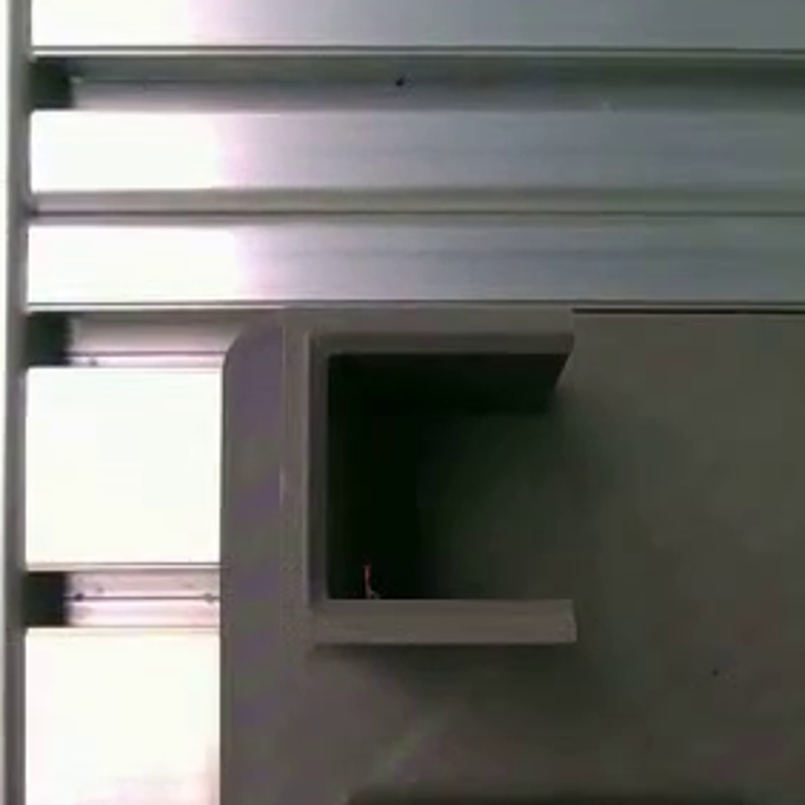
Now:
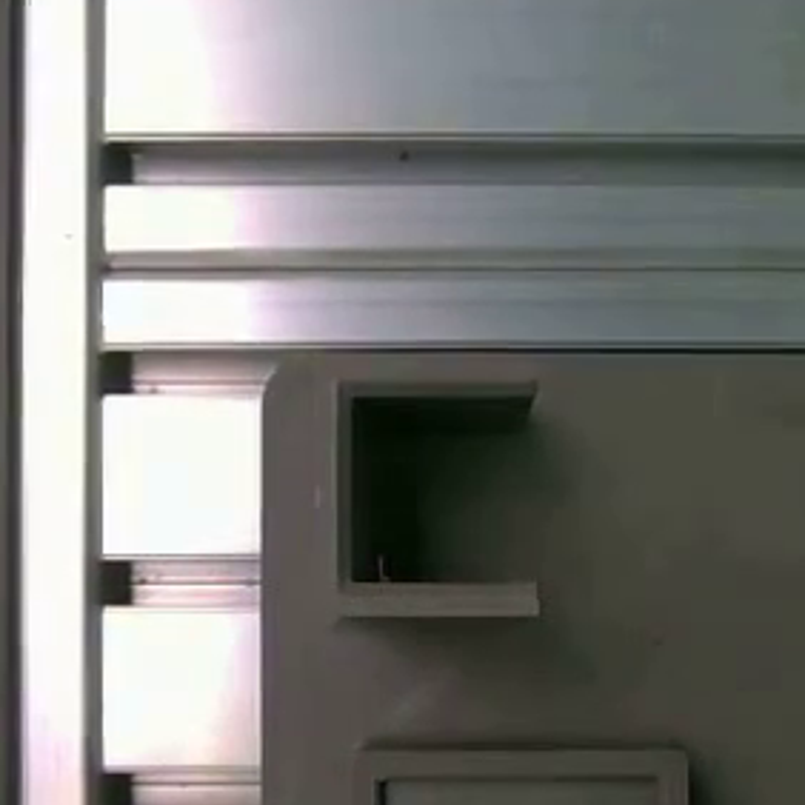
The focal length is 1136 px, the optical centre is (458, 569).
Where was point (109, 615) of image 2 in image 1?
[35, 637]
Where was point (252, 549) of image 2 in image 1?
[212, 557]
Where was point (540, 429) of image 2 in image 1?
[573, 405]
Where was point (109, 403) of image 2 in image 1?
[37, 377]
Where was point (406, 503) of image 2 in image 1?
[402, 500]
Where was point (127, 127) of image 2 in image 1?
[59, 39]
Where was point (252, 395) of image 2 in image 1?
[213, 367]
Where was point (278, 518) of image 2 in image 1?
[238, 513]
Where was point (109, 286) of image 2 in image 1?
[37, 233]
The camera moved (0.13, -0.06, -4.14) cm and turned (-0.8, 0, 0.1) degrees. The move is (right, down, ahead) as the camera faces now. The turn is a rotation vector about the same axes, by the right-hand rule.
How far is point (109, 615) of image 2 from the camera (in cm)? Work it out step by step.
Match in image 1: (35, 637)
Lens distortion: small
Corrected for the turn = (35, 637) rotated by (0.8, 0, -0.1) degrees = (35, 622)
Disparity in x = 35 - 109 = -74 px
Pixels from centre = 35 - 458 = -423 px
Depth = (focal length × move right - pixels from centre × move ahead) / disparity = (1136 × 0.13 - (-423) × (-4.14)) / (-74) = (147.68 - 1751.22) / (-74) = -1603.54 / (-74) = 21.7 cm
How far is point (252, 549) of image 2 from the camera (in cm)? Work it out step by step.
Match in image 1: (212, 557)
Lens distortion: small
Corrected for the turn = (212, 557) rotated by (0.8, 0, -0.1) degrees = (212, 542)
Disparity in x = 212 - 252 = -40 px
Pixels from centre = 212 - 458 = -246 px
Depth = (focal length × move right - pixels from centre × move ahead) / disparity = (1136 × 0.13 - (-246) × (-4.14)) / (-40) = (147.68 - 1018.44) / (-40) = -870.76 / (-40) = 21.8 cm
